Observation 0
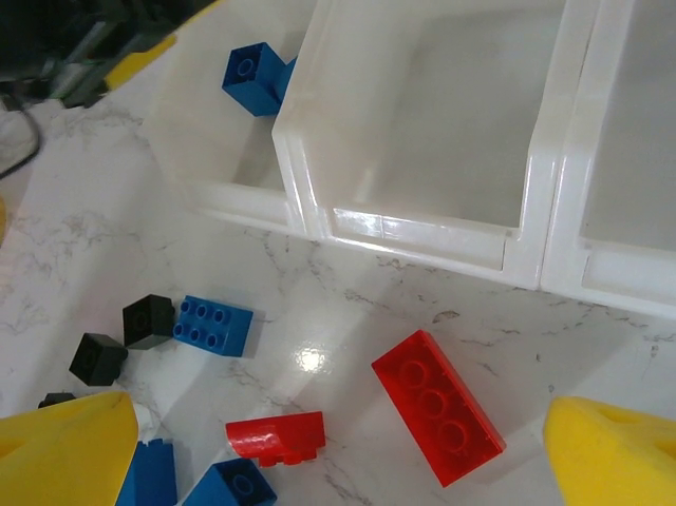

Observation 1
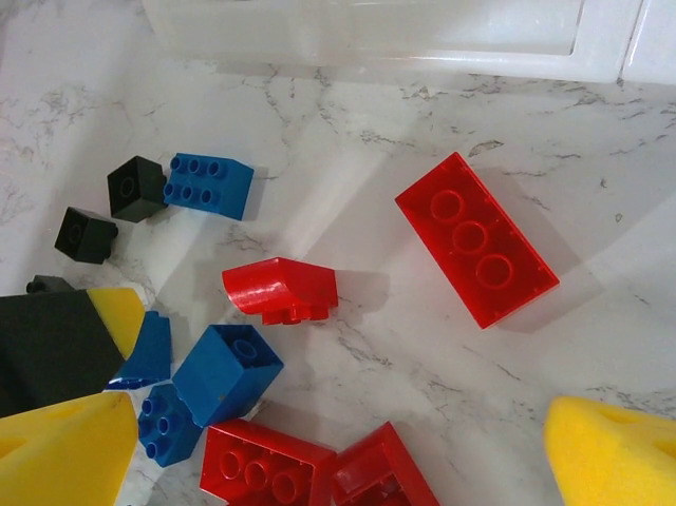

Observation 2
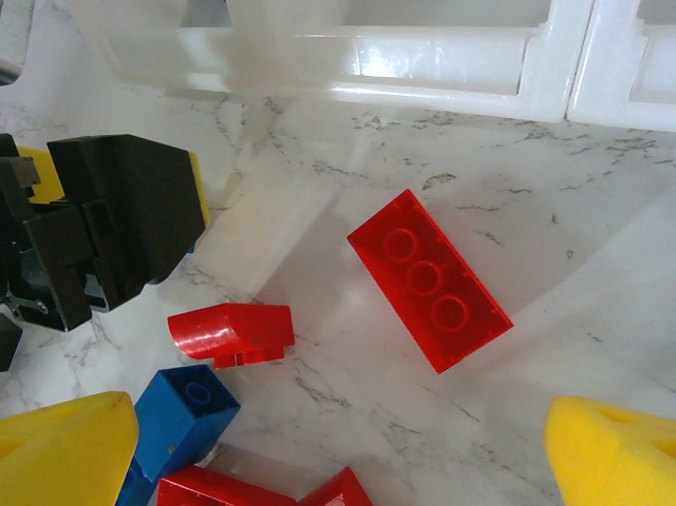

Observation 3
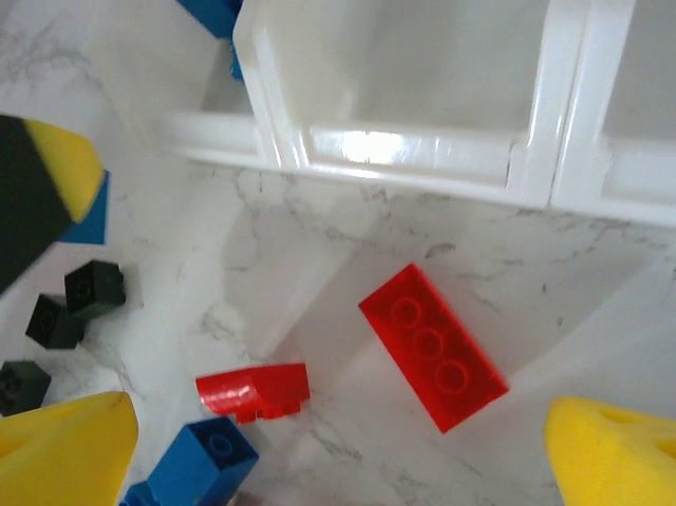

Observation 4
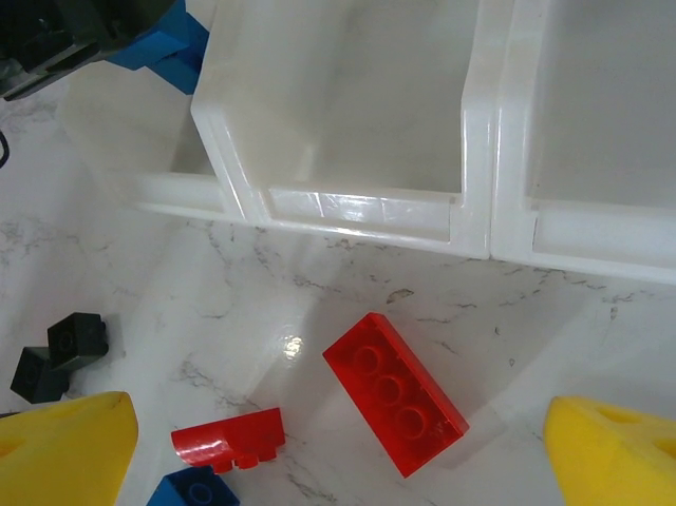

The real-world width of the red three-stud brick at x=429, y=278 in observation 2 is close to 0.031 m.
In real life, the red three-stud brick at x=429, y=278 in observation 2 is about 0.063 m long.
